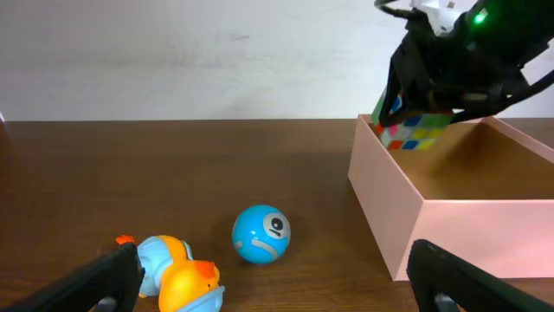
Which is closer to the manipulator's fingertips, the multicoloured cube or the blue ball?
The blue ball
